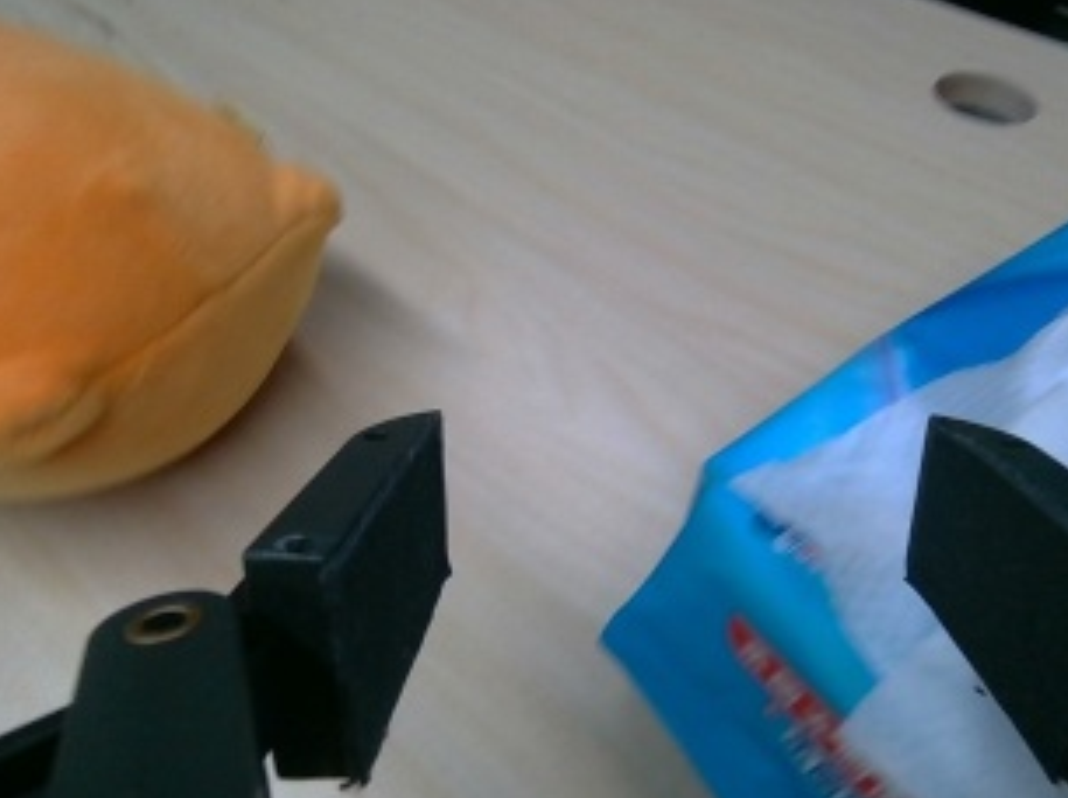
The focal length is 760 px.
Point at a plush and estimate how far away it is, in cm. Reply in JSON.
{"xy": [96, 232], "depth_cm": 16.2}
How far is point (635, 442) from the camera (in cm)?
23.1
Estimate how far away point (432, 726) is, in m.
0.178
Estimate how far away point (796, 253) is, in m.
0.287
